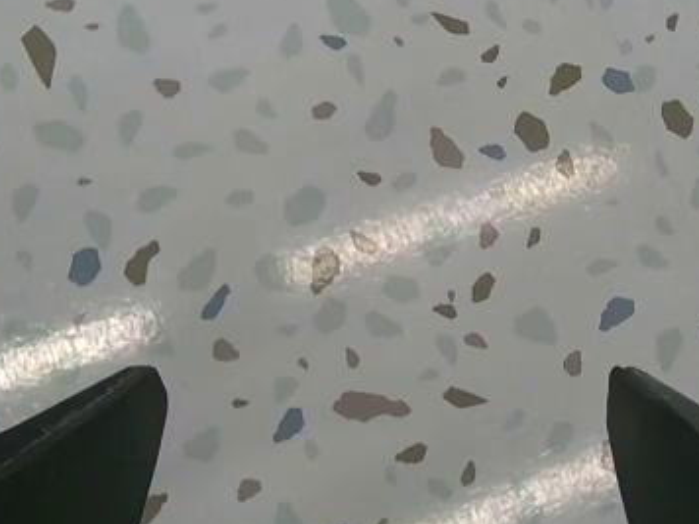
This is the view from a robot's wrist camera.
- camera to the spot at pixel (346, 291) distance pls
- About 321 mm
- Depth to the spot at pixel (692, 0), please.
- About 350 mm
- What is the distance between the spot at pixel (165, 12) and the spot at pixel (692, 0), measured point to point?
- About 243 mm
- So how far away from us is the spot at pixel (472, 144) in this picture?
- About 333 mm
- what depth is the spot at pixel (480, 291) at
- About 325 mm
